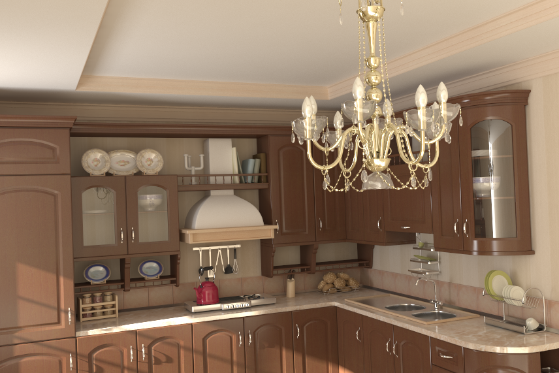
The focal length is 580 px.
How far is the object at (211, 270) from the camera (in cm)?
492.8
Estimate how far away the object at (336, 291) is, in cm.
522.1
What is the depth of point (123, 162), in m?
4.529
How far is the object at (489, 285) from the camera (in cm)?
372.7
